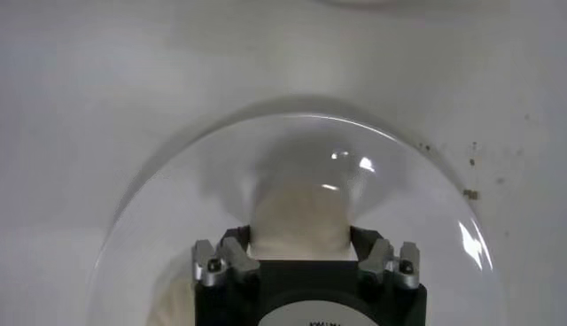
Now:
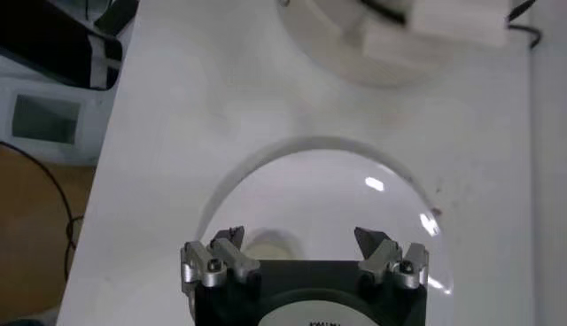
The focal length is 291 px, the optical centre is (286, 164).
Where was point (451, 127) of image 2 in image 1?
[487, 63]
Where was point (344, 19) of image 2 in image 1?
out of view
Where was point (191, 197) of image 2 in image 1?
[92, 205]
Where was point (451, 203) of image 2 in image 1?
[492, 179]
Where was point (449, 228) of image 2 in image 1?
[491, 217]
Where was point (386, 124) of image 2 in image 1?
[386, 68]
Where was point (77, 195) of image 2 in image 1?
hidden
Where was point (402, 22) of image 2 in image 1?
out of view
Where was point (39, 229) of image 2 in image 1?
hidden
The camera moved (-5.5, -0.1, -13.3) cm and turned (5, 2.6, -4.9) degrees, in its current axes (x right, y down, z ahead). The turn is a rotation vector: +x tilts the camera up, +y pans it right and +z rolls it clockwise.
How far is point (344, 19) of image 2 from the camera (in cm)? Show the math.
Match in image 1: out of view, so can't triangulate
Depth by eye ≈ 29.5 cm
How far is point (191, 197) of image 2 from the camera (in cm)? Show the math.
Match in image 1: (92, 205)
Lens distortion: small
Corrected for the turn = (92, 205) rotated by (-5, -2.6, 4.9) degrees = (65, 215)
Disparity in x = 65 - 191 = -126 px
Pixels from centre = 65 - 286 = -221 px
Depth = (focal length * move right - pixels from centre * move ahead) / disparity = (291 * (-5.5) - (-221) * (-13.3)) / (-126) = (-1600.5 - 2939.3) / (-126) = -4539.8 / (-126) = 36.0 cm
